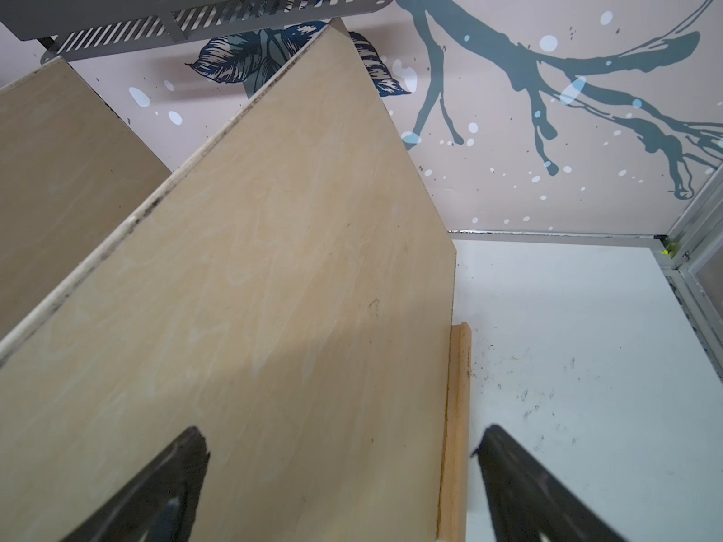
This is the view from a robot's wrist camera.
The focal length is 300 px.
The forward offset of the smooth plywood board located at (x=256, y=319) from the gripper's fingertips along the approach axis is 6 centimetres.
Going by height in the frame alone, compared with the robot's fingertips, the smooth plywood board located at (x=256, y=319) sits higher.
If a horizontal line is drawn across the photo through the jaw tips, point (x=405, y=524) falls below it.
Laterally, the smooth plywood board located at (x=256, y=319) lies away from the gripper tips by 4 centimetres left.
